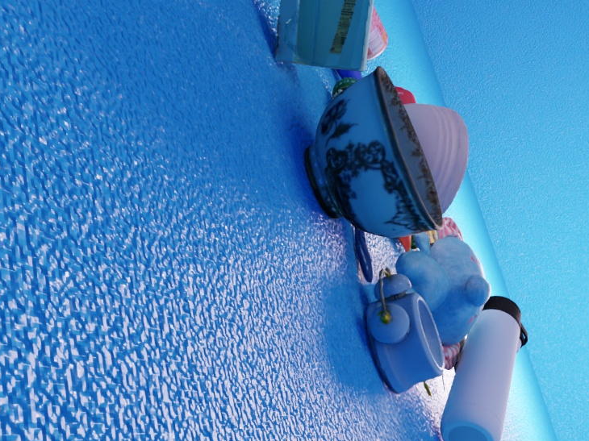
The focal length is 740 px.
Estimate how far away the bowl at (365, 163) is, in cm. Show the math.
Opposite edges: (358, 80), (419, 233)
Real span: about 15.2 cm
Span in the image = sqrt((419 - 358)^2 + (233 - 80)^2) = 165 px
Distance = focal length * real span / span in the image = 740 * 15.2 / 165 = 68.2 cm
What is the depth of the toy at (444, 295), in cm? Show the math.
Opposite edges: (399, 255), (454, 364)
Real span: about 14.1 cm
Span in the image = sqrt((454 - 399)^2 + (364 - 255)^2) = 122 px
Distance = focal length * real span / span in the image = 740 * 14.1 / 122 = 85.5 cm
